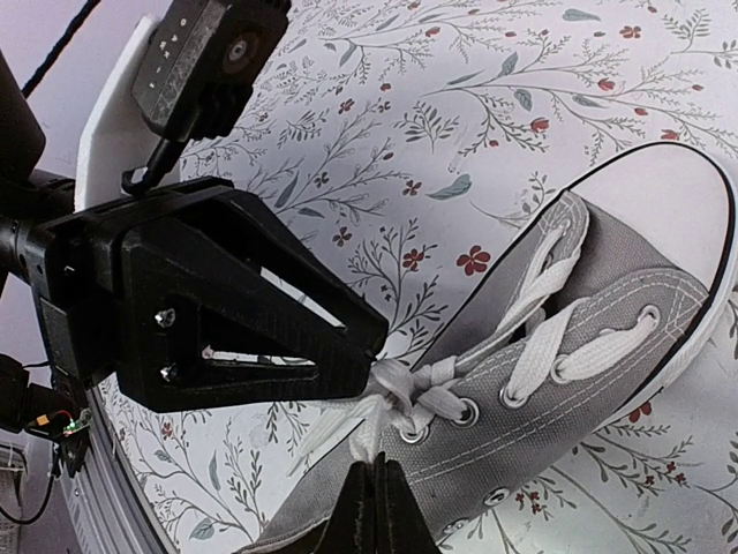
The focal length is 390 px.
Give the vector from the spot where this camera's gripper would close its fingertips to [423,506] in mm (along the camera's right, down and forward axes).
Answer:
(15, 19, 13)

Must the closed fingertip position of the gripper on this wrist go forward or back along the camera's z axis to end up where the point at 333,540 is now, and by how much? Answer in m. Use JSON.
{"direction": "back", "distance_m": 0.034}

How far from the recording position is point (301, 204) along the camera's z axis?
0.956ft

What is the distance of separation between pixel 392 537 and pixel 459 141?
0.730 ft

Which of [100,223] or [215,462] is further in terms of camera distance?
[215,462]

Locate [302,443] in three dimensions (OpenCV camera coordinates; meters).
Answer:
(-0.038, 0.095, 0.205)

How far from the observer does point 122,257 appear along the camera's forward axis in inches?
3.75

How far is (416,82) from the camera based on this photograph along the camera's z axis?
0.919ft

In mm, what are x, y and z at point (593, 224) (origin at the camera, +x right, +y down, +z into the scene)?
(79, -18, 123)

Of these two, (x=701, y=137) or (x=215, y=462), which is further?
(x=215, y=462)

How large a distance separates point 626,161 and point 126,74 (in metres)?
0.180

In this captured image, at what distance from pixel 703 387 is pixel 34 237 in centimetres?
23.9

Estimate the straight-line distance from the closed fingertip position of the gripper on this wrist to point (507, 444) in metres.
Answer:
0.041

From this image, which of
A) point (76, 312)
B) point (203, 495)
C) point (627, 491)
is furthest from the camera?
point (203, 495)

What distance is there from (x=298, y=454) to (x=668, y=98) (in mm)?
293

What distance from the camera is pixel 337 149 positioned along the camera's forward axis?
29.6cm

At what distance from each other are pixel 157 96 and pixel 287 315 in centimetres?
7.4

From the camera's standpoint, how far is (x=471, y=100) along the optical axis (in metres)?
0.242

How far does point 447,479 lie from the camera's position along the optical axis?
0.349 feet

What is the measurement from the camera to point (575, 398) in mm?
101

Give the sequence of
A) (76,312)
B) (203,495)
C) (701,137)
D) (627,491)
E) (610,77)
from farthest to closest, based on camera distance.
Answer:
(203,495), (610,77), (701,137), (627,491), (76,312)

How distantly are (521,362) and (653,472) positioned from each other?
0.085m

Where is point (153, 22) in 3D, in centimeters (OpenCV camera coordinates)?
(-6.2, -7.2, 8.4)

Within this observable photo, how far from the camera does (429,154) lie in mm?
242

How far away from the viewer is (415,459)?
0.109 metres

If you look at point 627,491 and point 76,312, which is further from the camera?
point 627,491

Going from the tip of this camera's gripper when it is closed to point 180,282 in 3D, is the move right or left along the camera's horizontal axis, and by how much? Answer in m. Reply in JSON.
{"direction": "left", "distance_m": 0.053}
